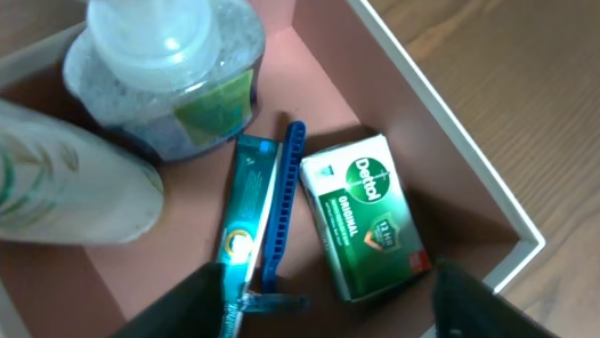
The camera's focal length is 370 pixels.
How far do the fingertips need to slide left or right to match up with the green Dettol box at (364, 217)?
Right: 2.6 cm.
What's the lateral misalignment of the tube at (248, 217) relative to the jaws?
Left: 4.2 cm.
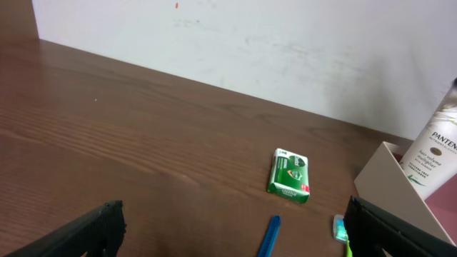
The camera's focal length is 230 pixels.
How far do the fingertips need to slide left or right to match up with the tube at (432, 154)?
Right: 25.7 cm.
